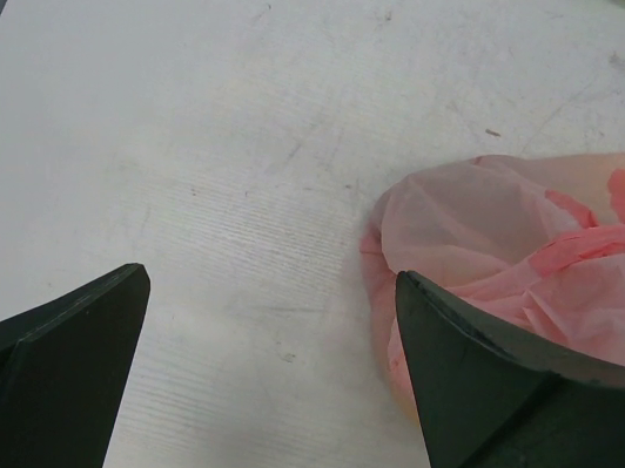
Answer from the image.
Question: Measure the surface at (x=495, y=374) to the surface at (x=12, y=299), straight line. (Unit: centimetres) Answer in a sentence.
Answer: A string stretched from the surface at (x=495, y=374) to the surface at (x=12, y=299) would measure 32.6 cm.

Question: Measure the surface at (x=400, y=178) to the surface at (x=282, y=56), straight line. (Unit: centimetres) Answer in a sentence.
Answer: A string stretched from the surface at (x=400, y=178) to the surface at (x=282, y=56) would measure 13.0 cm.

Question: Measure the surface at (x=256, y=363) to the surface at (x=476, y=429), straight line. (Unit: centimetres) Answer in a sentence.
Answer: A string stretched from the surface at (x=256, y=363) to the surface at (x=476, y=429) would measure 24.4 cm.

Question: Estimate depth: the surface at (x=400, y=178). (Unit: centimetres) Answer in a sentence.
Answer: Relative to the camera, the surface at (x=400, y=178) sits at a depth of 34.8 cm.

Question: Looking at this photo, is the surface at (x=282, y=56) or the surface at (x=12, y=299) farther from where the picture was taken? Answer in a sentence.
Answer: Seen from the camera, of the surface at (x=282, y=56) and the surface at (x=12, y=299) the further one is the surface at (x=282, y=56).

Question: Camera distance of the surface at (x=476, y=429) in centimetres? Answer in a sentence.
Answer: The surface at (x=476, y=429) has a depth from the camera of 8.9 cm.

